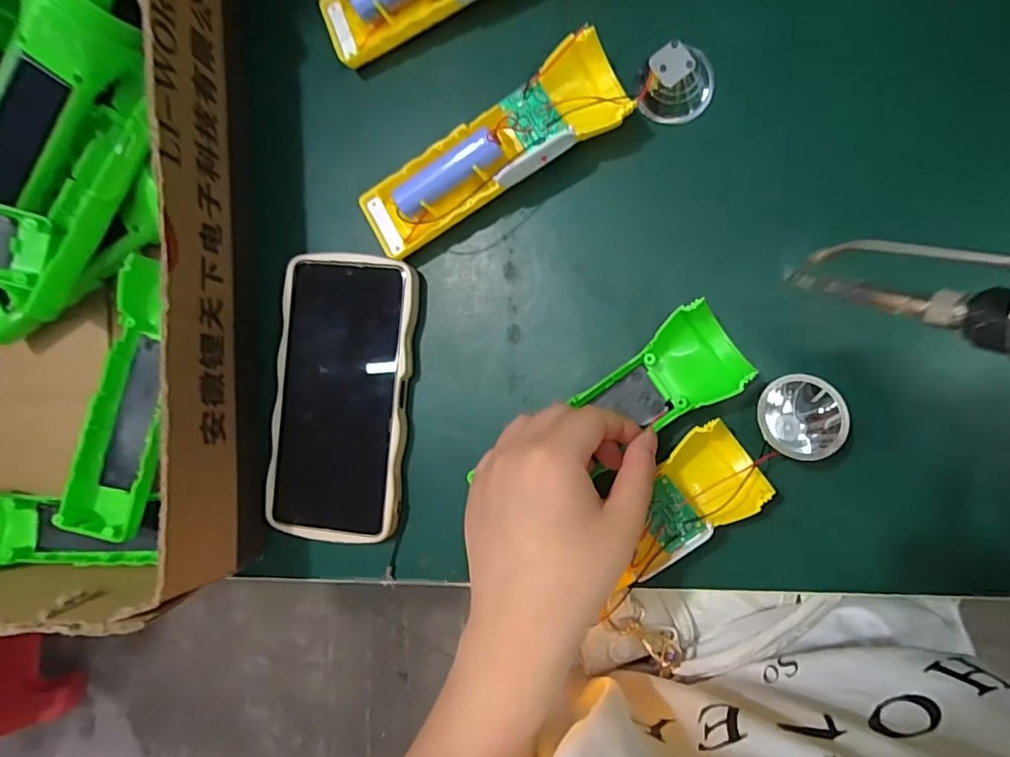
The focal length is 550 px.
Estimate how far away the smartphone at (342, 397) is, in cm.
33.3
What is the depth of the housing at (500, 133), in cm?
31.4
